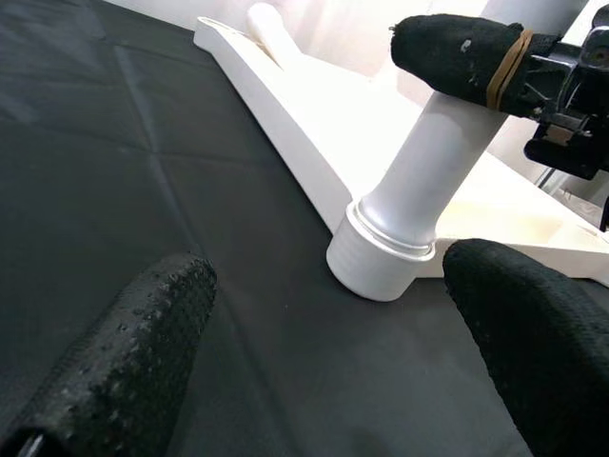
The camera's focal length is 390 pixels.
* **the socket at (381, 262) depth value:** 21.9 cm.
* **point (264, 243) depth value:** 23.6 cm.
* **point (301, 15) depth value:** 72.2 cm.
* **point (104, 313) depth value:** 6.7 cm.
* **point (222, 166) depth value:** 29.4 cm.
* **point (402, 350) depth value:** 20.8 cm.
